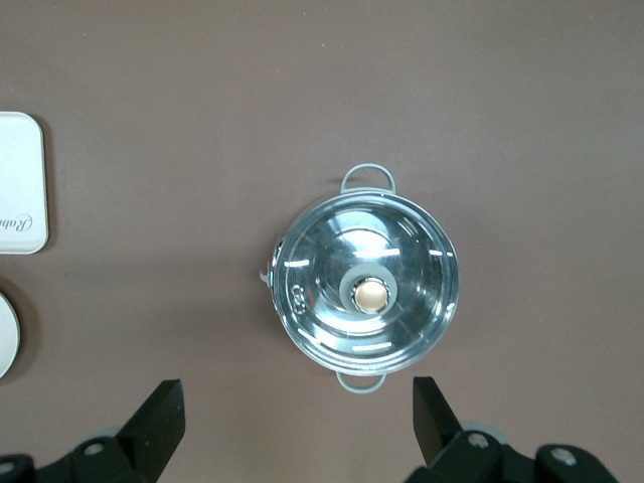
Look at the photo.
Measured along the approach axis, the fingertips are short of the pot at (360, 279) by 29.9 centimetres.
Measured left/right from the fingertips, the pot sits 5.7 centimetres to the right.
